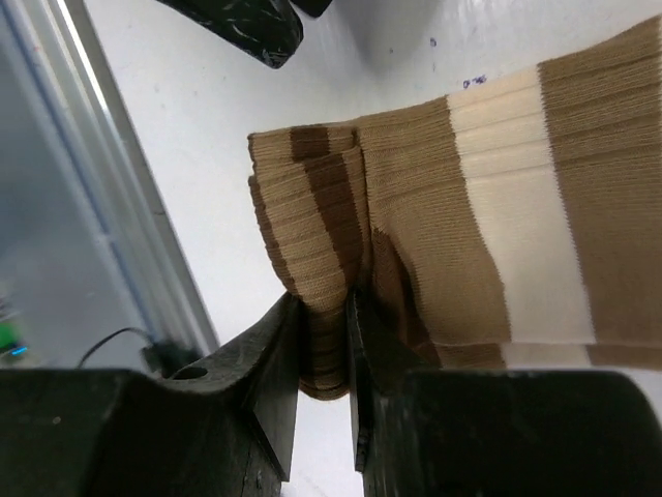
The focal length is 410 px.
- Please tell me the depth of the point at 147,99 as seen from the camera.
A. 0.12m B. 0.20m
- B
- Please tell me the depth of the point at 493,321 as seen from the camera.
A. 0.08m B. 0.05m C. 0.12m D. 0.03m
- C
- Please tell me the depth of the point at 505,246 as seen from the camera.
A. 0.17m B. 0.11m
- B
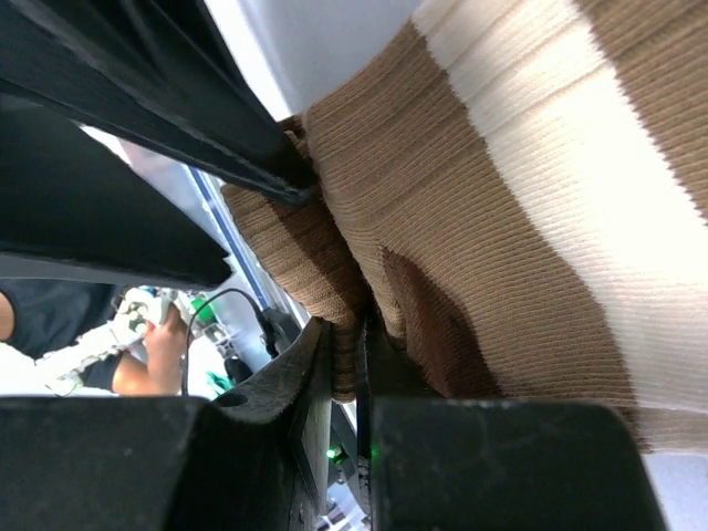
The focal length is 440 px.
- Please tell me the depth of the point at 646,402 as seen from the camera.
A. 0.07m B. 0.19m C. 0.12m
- A
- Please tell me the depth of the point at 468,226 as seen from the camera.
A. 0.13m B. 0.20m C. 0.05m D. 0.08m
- D
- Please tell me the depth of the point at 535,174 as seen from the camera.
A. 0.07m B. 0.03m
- A
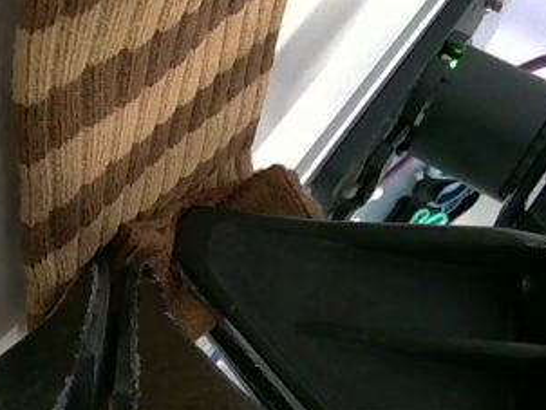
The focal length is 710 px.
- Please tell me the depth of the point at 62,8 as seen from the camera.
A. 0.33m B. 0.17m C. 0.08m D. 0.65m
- C
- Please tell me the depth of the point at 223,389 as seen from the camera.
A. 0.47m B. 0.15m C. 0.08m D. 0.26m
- C
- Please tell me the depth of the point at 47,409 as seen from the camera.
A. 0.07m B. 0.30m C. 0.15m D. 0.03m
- A
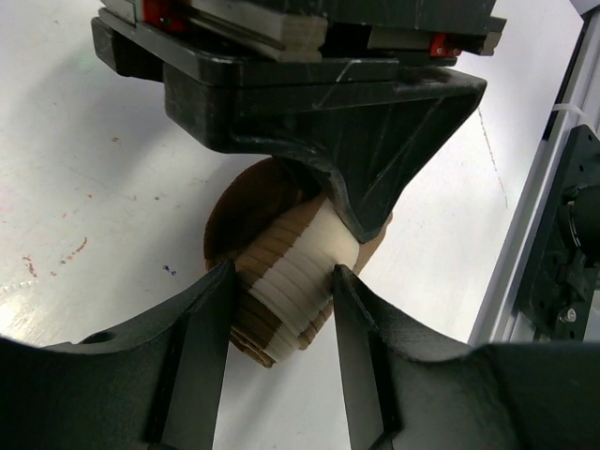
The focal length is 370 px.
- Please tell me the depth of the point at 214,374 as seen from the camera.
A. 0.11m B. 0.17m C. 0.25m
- A
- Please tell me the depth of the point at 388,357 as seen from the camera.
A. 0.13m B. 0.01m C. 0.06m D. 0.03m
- C
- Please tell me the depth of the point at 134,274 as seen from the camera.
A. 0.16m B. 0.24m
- A
